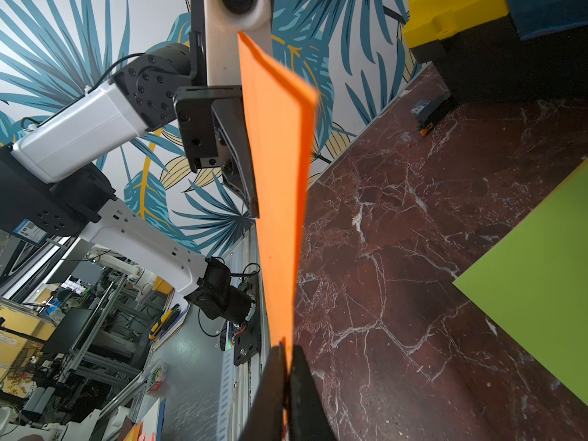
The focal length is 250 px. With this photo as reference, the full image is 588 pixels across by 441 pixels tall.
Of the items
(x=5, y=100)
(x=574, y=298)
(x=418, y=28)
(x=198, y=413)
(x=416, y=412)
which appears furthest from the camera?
(x=5, y=100)

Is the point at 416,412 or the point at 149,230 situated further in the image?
the point at 149,230

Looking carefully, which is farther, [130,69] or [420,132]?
[420,132]

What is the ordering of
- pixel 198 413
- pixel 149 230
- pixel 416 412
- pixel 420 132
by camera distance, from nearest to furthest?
pixel 416 412, pixel 149 230, pixel 420 132, pixel 198 413

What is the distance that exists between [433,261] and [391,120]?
34.6 centimetres

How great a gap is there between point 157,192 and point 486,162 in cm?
75.0

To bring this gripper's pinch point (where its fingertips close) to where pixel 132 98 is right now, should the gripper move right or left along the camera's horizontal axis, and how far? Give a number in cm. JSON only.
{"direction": "left", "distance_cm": 16.0}

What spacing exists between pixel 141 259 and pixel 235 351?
0.814 ft

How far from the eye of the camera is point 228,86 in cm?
18.7

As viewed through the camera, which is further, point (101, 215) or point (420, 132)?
point (420, 132)

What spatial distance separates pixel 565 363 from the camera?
7.99 inches

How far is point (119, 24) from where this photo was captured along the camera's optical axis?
50.3 centimetres

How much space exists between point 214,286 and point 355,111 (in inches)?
21.49

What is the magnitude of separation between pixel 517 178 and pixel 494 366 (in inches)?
7.89

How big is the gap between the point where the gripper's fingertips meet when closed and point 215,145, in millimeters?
163

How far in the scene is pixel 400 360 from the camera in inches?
11.32

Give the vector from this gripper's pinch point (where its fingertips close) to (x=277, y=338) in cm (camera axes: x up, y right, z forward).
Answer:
(0.3, -0.4, 1.0)

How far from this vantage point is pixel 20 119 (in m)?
0.56

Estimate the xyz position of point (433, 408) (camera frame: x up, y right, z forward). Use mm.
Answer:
(-167, 132, 245)

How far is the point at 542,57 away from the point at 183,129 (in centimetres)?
38.2

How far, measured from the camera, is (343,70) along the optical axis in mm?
623

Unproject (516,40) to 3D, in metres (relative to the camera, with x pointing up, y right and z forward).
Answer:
(0.183, 0.243, 0.278)

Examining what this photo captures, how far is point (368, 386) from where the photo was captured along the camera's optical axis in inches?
11.66

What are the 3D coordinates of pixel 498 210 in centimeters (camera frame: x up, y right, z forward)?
(1.1, 23.7, 29.8)

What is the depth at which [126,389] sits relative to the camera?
2.520 ft

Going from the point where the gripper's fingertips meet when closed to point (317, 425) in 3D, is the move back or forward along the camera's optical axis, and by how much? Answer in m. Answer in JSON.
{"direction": "back", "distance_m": 0.035}

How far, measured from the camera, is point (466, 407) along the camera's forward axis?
0.753 feet
